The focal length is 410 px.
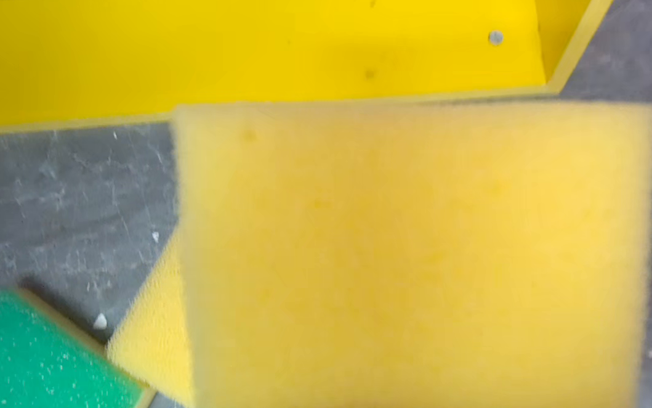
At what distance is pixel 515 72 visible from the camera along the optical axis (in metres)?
0.260

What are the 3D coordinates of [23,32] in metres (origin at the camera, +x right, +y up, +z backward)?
(-0.215, 0.116, -0.356)

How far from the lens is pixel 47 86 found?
34.0 centimetres

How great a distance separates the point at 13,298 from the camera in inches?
11.47

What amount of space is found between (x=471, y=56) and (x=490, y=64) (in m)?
0.014

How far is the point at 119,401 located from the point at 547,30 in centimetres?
32.8

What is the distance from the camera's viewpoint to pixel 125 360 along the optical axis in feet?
0.841

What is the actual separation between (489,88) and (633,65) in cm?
10.4

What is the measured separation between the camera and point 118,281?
0.300m

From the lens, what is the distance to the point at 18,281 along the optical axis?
0.317 meters

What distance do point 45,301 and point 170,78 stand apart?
0.159 m

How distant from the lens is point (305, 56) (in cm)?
29.9

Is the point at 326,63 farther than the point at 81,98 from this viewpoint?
No

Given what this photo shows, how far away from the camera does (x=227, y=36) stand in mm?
317

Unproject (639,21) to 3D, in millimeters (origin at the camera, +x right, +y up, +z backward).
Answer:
(221, 121, -260)

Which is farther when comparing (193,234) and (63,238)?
(63,238)

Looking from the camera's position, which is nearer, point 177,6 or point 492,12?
point 492,12
